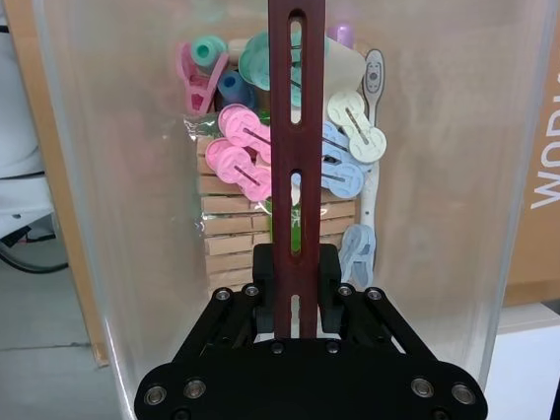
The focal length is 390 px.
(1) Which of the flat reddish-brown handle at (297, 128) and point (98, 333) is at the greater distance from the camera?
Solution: point (98, 333)
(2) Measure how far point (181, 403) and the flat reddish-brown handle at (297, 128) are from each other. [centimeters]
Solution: 10.1 centimeters
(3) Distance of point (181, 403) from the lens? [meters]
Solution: 0.103 meters
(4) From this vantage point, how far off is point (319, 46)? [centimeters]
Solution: 14.2 centimeters
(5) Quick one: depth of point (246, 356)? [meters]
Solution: 0.118 meters
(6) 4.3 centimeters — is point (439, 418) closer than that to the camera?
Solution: no
